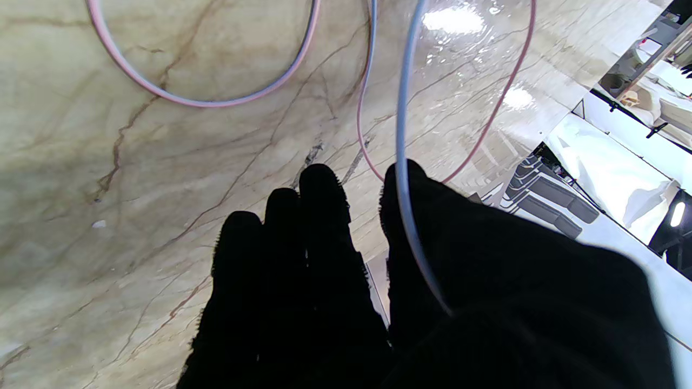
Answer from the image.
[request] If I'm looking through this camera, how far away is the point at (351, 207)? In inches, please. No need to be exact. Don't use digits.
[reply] Twelve inches
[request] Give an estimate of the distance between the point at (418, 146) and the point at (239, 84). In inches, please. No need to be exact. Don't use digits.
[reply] Eight inches
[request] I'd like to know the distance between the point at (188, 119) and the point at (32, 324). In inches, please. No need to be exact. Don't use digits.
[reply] Six inches
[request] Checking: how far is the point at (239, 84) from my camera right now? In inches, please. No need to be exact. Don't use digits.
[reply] Five inches
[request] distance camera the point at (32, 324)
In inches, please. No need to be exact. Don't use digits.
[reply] Six inches
